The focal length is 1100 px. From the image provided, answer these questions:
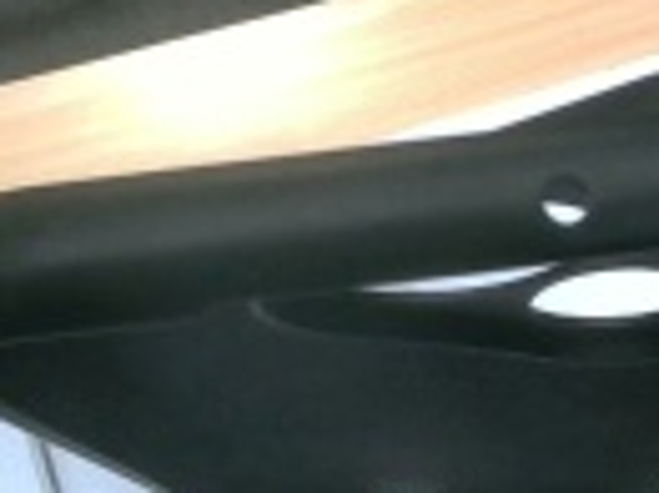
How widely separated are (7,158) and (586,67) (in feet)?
0.815

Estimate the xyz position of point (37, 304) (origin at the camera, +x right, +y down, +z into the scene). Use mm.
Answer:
(-21, 4, 77)

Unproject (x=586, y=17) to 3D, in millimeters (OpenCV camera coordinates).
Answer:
(118, -106, 498)

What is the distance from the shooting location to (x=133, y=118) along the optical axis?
1.442 ft

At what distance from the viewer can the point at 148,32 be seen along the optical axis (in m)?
1.511

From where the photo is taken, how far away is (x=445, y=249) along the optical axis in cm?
7.5

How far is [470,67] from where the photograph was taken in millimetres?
472

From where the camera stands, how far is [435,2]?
49.7cm

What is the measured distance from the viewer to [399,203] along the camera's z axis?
0.075 metres

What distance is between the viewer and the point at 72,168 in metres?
0.422

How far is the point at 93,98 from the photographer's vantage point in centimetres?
44.5

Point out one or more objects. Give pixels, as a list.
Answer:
- phone case (445,319)

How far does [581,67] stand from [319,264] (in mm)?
424
